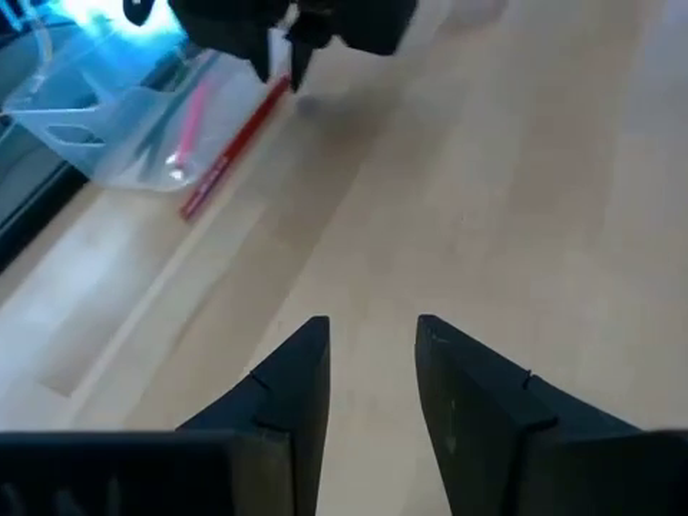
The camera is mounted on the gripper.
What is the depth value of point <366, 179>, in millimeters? about 302 mm
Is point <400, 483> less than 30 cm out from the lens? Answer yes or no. yes
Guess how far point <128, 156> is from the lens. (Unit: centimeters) about 37.8 cm
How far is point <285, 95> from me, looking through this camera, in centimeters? about 39.8 cm
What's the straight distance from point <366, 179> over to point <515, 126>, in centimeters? about 9.9 cm
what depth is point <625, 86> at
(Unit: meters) about 0.292 m
